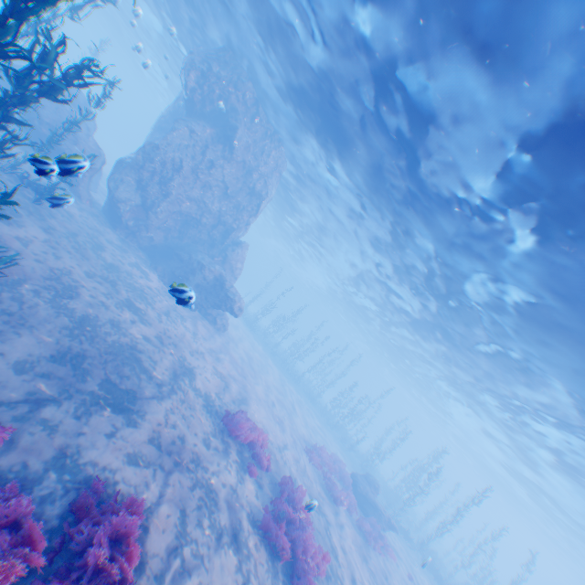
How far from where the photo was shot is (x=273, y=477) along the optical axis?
11625mm

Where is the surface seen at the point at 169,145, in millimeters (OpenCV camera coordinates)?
(-7342, -8762, 17469)

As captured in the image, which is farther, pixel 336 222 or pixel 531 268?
pixel 336 222

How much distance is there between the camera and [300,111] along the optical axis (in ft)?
55.0

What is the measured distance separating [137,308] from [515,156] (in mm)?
14476

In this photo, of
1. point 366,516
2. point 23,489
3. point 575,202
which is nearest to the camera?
point 23,489

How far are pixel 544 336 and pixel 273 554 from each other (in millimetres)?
13888

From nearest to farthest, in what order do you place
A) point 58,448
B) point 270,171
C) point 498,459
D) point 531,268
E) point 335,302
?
1. point 58,448
2. point 531,268
3. point 270,171
4. point 498,459
5. point 335,302

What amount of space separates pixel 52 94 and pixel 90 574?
942cm

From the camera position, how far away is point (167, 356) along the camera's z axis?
37.7 ft

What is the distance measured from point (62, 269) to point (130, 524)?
8479mm

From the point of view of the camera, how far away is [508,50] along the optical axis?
7.00 metres

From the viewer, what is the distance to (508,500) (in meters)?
49.6

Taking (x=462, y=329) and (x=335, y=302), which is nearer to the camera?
(x=462, y=329)

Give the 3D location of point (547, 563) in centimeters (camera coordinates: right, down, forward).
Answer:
(5722, 6092, 6575)

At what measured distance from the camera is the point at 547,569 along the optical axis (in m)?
72.7

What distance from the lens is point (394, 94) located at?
34.7 ft

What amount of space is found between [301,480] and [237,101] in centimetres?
2267

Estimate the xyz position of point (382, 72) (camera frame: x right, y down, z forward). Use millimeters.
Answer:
(3184, -7774, 10344)

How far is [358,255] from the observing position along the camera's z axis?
25.5m

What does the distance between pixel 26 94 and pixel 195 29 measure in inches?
788

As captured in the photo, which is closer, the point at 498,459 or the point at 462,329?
the point at 462,329

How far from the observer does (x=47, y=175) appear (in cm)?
445
